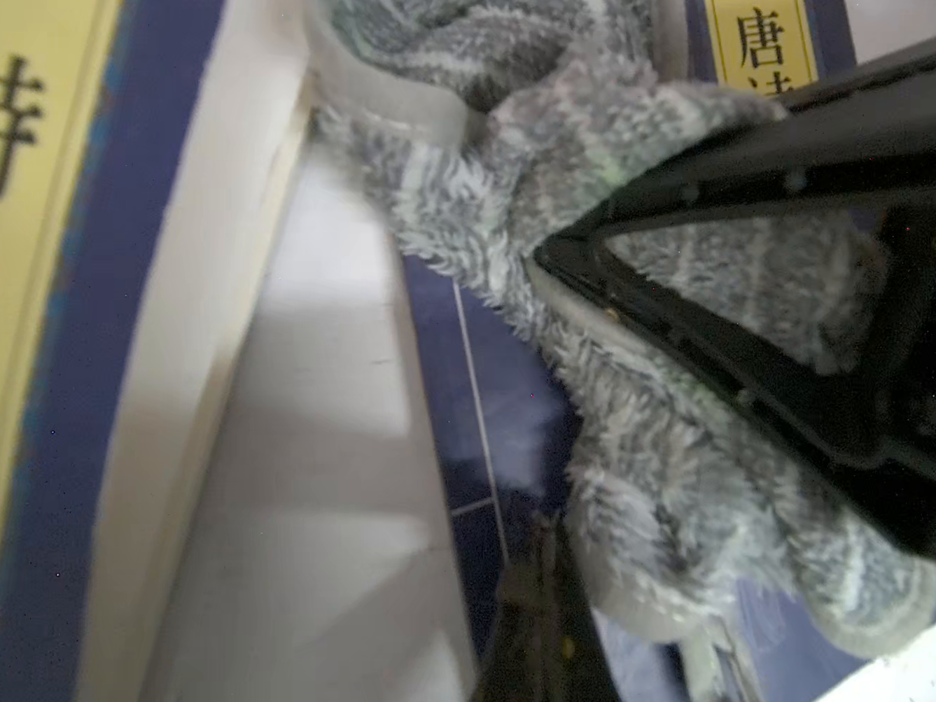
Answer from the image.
From the end effector fingertips to the grey striped cloth at [594, 166] it is 72 millimeters.
